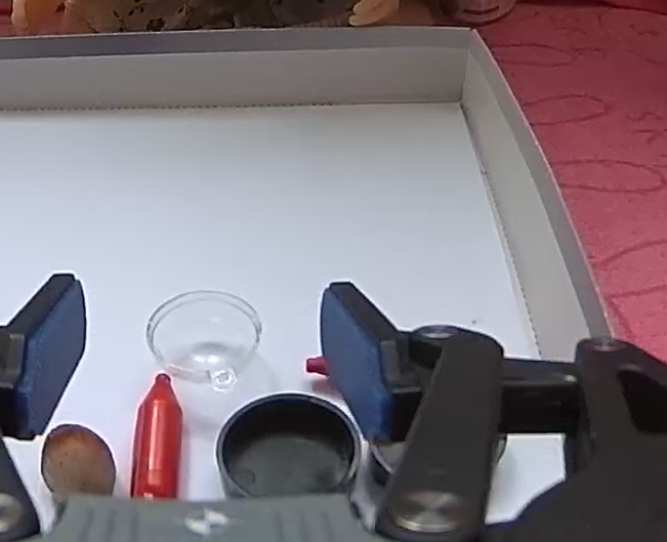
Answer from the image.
Query: What distance is the red crayon at (159, 436) from the camera at (cm)?
Result: 18.2 centimetres
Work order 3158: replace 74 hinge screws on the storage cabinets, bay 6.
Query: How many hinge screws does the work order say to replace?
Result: 74 hinge screws
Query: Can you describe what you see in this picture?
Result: A few small objects, including a red crayon, a clear plastic cup-like piece, a round black cap and a brown nut-like thing, lie in a shallow white box on a pink patterned cloth, with gripper jaws open above them.
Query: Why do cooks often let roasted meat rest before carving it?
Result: Resting helps the meat hold on to more of its juices when it is cut.
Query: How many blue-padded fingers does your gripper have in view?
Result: Two
Query: How far is point (551, 263) from me, looking through this camera (cm)?
Result: 21.3 centimetres
Query: What distance separates the black lid at (289, 447) from the camera (cm)?
Result: 18.5 centimetres
Query: Estimate the distance from the camera to the grey-rimmed white tray at (538, 165). Report lengths in cm.
Result: 23.2 centimetres
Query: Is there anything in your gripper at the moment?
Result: No, its jaws are open and don't seem to be holding anything.
